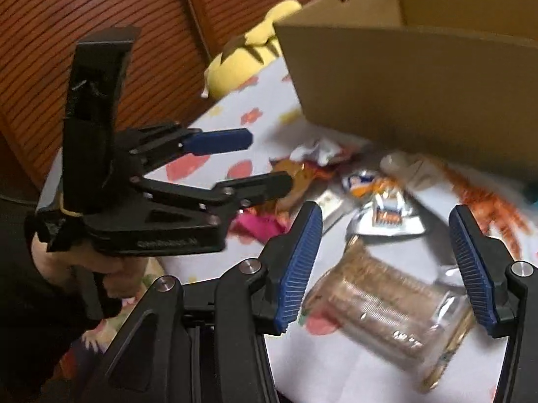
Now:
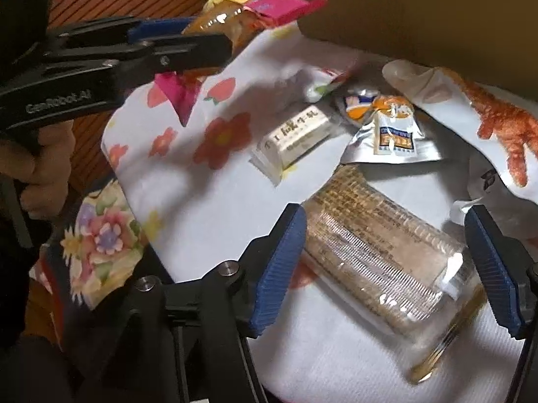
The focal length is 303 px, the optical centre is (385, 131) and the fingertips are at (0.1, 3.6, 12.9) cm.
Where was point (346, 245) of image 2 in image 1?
[365, 302]
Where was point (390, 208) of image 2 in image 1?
[392, 272]
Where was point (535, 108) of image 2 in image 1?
[502, 188]
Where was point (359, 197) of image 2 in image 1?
[368, 267]
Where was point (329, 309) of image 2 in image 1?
[354, 347]
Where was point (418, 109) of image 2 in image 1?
[407, 192]
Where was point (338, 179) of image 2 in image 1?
[351, 255]
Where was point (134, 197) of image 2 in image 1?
[172, 268]
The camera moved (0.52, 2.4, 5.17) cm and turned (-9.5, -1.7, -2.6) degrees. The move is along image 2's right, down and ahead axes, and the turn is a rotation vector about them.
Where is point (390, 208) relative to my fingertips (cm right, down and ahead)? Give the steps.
Same point in image 1: (392, 272)
Lens distortion: too large to triangulate
Depth by eye ≈ 12.8 cm
Right of the camera = (x - centre x) × depth / focal length = (390 - 385) × 12.8 / 303 = 0.2 cm
Down from the camera = (y - centre y) × depth / focal length = (208 - 131) × 12.8 / 303 = 3.3 cm
From the fingertips = (right, down, depth) - fingertips = (0.2, 3.3, 12.8) - (0.1, 3.6, 12.9) = (0.1, -0.3, -0.1) cm
Between the fingers? yes
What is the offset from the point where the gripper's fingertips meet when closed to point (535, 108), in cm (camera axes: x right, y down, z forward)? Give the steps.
Same point in image 1: (502, 188)
Lens distortion: too large to triangulate
Depth by eye ≈ 16.7 cm
Right of the camera ≈ 9.1 cm
Down from the camera ≈ -1.4 cm
From the fingertips = (right, down, depth) - fingertips = (9.1, -1.4, 16.7) - (0.1, 3.6, 12.9) = (9.0, -5.0, 3.8) cm
Between the fingers? no
